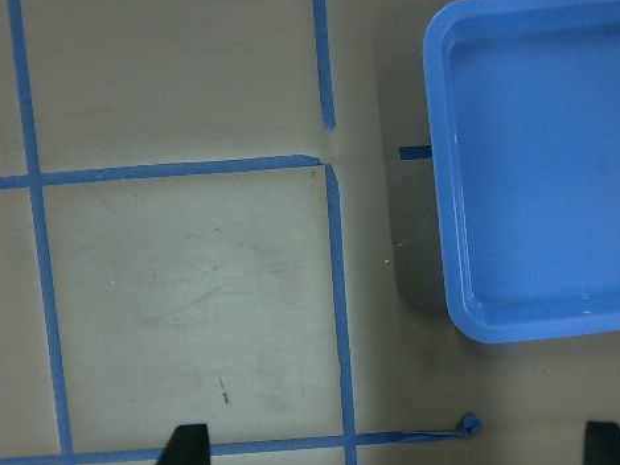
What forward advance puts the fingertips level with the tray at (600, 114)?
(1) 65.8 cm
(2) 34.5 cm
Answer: 2
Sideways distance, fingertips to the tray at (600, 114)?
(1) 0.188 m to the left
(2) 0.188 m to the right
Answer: 2
